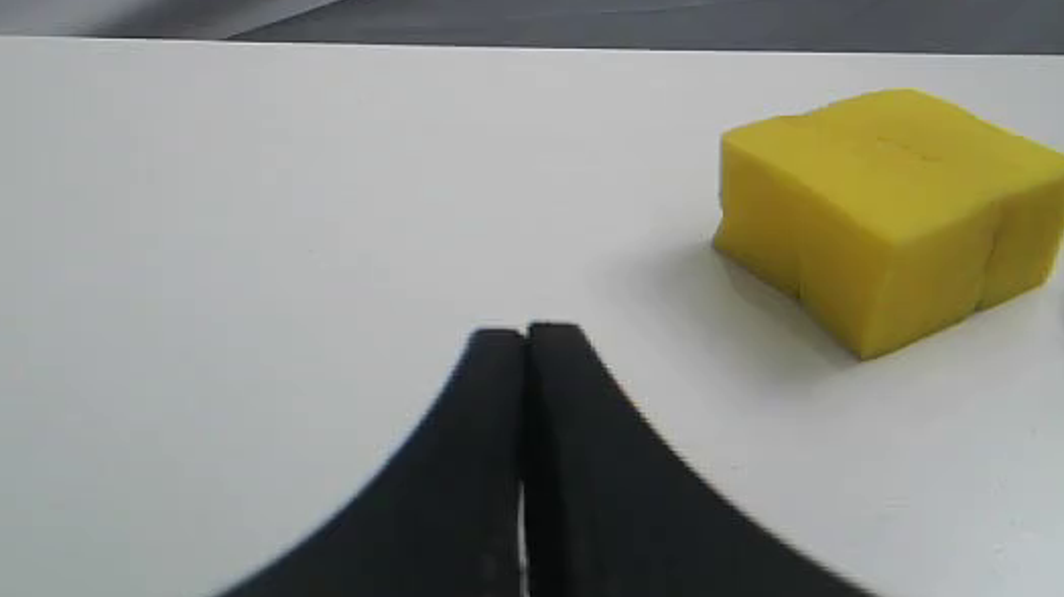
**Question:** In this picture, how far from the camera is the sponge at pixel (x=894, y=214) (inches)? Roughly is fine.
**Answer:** 15 inches

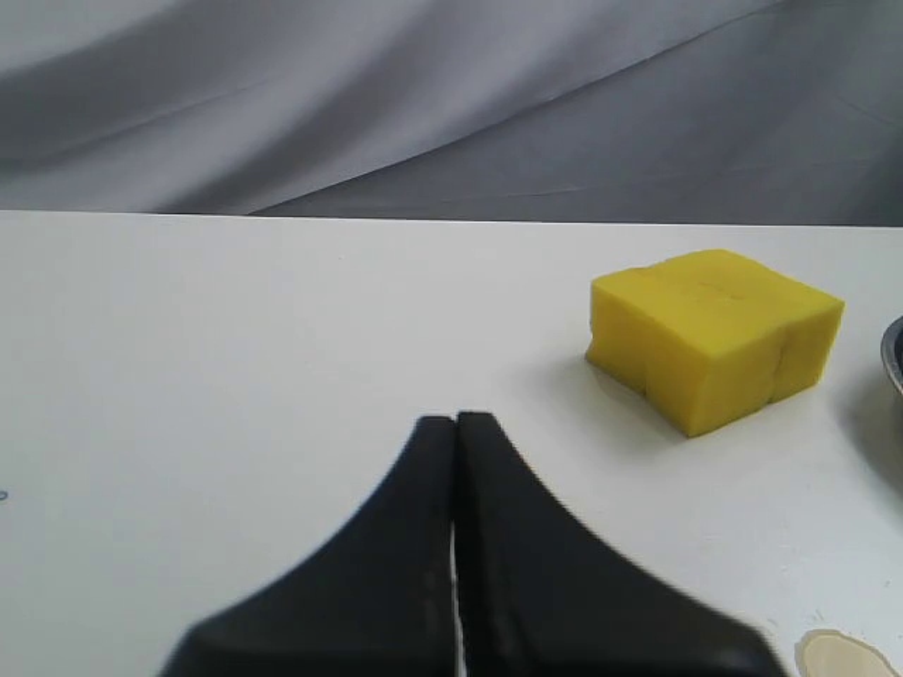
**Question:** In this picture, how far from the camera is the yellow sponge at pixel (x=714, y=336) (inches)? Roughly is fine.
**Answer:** 15 inches

